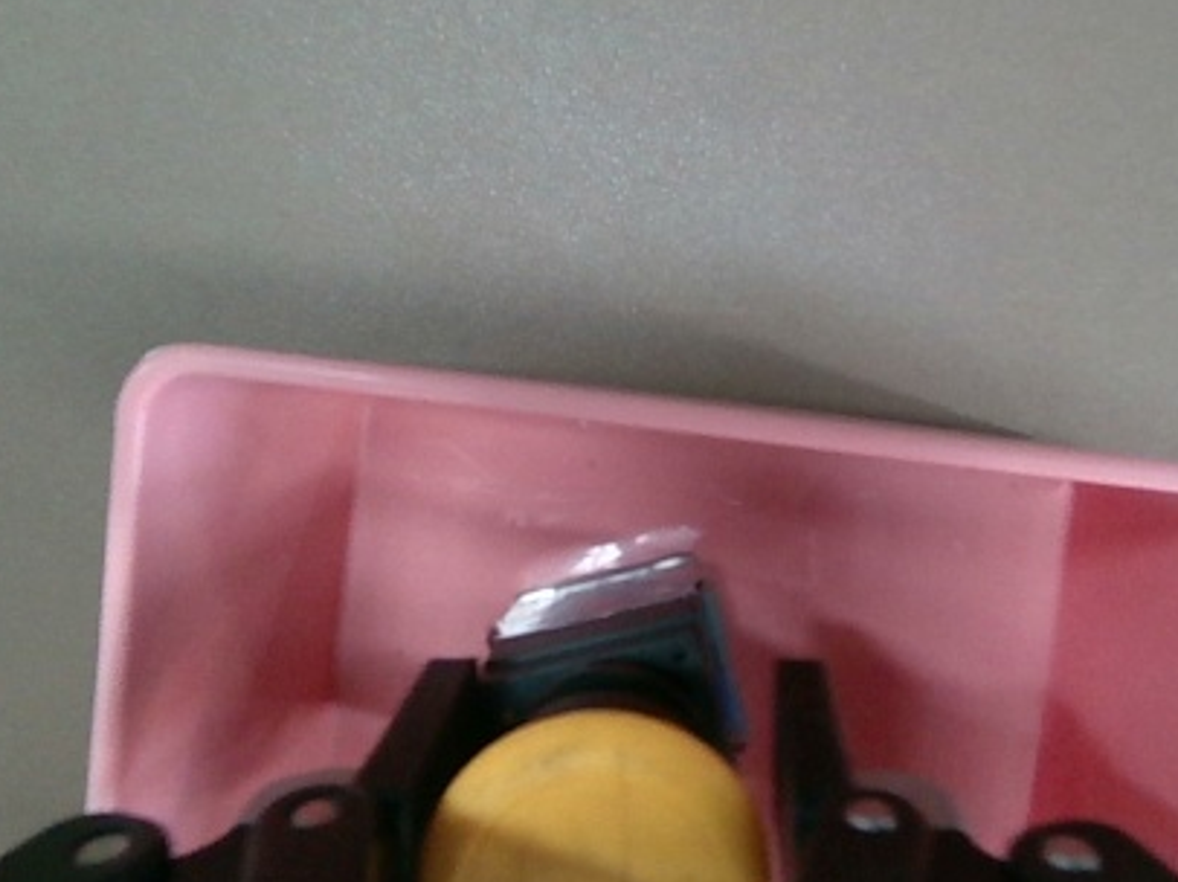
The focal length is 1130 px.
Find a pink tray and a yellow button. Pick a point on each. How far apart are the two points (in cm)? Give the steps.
Pink tray: pixel (1060, 633), depth ≈ 19.8 cm
Yellow button: pixel (596, 848), depth ≈ 11.8 cm
Difference across the image ≈ 7.4 cm
Depth difference = 19.8 − 11.8 = 8.0 cm
Total distance = √(difference across the image² + depth difference²) = √(7.4² + 8.0²) = 10.9 cm
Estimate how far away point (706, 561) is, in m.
0.199
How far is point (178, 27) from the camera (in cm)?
19.4
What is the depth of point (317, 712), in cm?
19.3
